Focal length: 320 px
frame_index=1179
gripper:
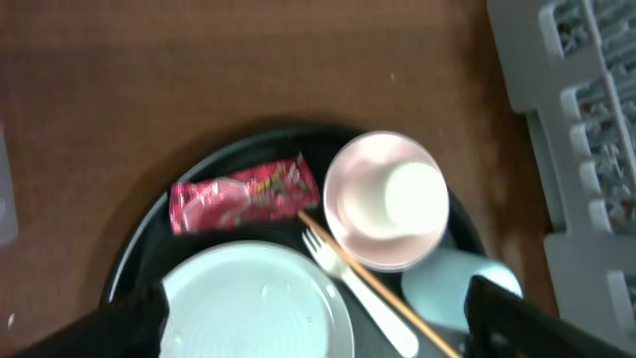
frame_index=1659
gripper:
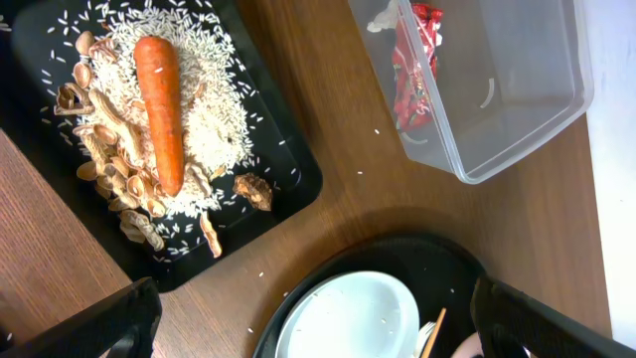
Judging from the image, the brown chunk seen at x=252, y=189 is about 4.2 cm long.
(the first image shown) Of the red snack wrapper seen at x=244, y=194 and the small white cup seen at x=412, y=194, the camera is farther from the red snack wrapper.
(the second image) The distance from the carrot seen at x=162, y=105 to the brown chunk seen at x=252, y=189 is 10.6 cm.
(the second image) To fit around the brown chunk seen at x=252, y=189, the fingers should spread 2.6 cm.
